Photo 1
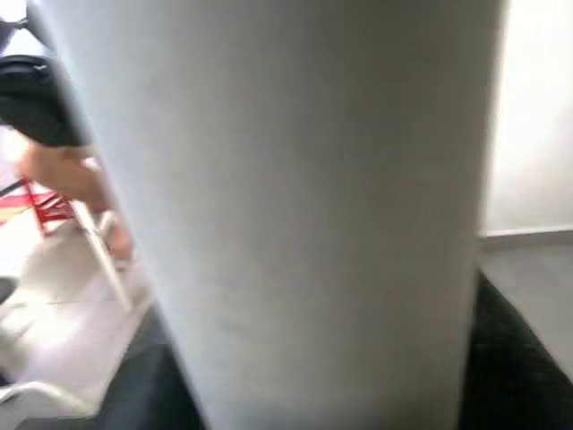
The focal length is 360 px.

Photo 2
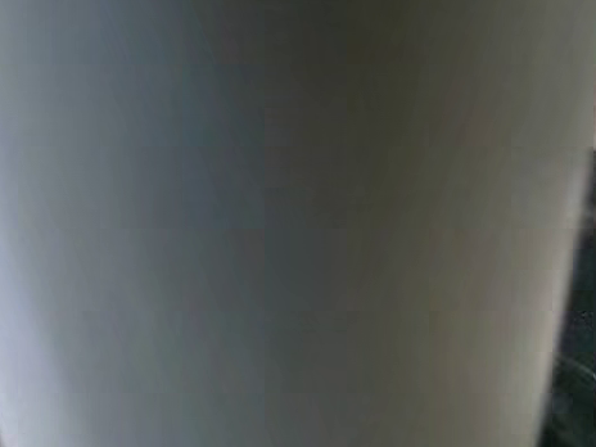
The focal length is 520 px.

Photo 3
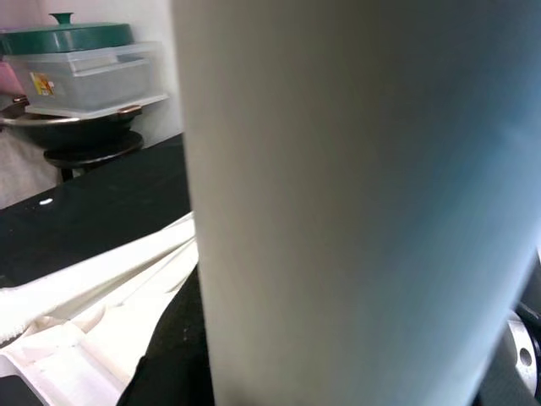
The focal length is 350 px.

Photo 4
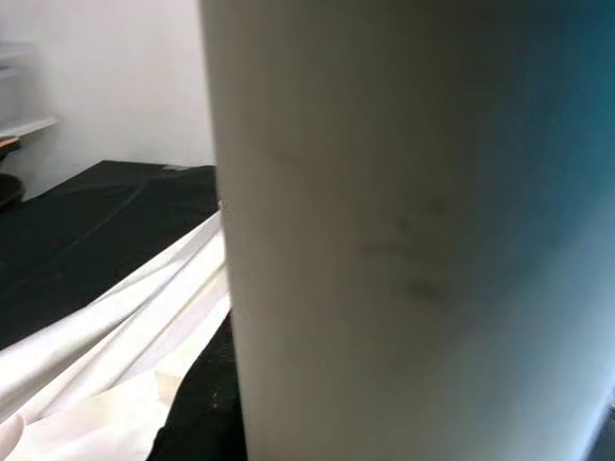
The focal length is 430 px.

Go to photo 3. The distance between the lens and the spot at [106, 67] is eight hundred two millimetres.
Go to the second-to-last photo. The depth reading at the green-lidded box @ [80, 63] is seven hundred fifty-two millimetres.
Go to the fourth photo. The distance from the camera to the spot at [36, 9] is eight hundred one millimetres.
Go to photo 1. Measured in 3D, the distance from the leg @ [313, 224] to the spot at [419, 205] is fourteen millimetres.
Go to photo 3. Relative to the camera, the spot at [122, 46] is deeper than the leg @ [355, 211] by seven hundred sixty-five millimetres.
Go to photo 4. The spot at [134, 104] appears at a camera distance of eight hundred fifty-seven millimetres.
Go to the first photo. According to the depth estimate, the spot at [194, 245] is fifty-three millimetres from the camera.
